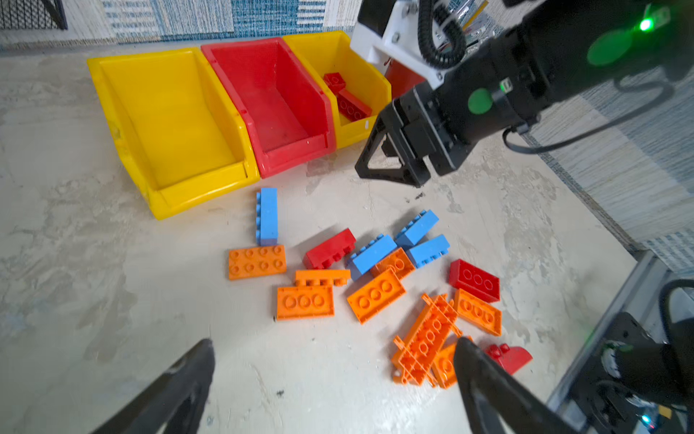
After mirroring the image top-to-bottom, on which side of the gripper, left or right, would the blue brick at <430, 250> sit?
a. right
b. left
-> a. right
Trimming one side off the image so that the yellow bin at <176, 127> stays in, which side goes, the left or right?
a. right
b. left
-> a. right
